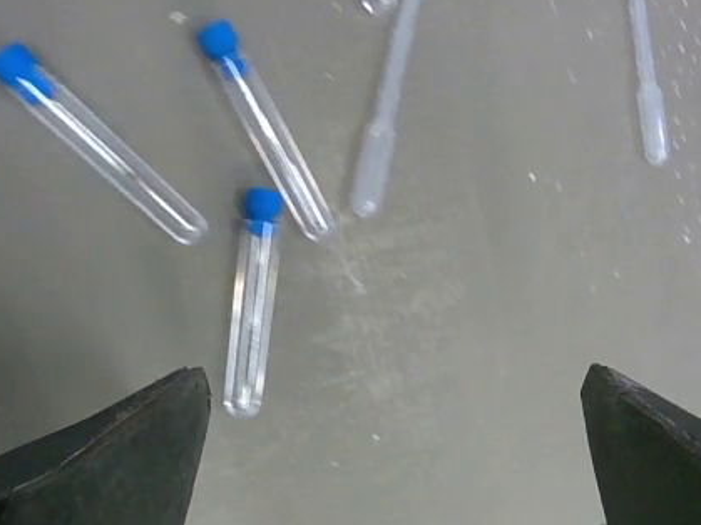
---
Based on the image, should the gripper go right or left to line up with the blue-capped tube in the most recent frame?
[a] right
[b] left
[b]
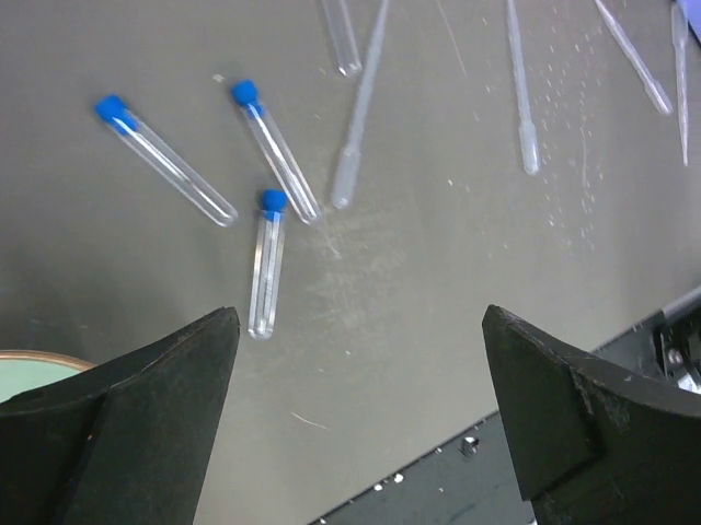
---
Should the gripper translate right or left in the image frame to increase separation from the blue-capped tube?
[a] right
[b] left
[a]
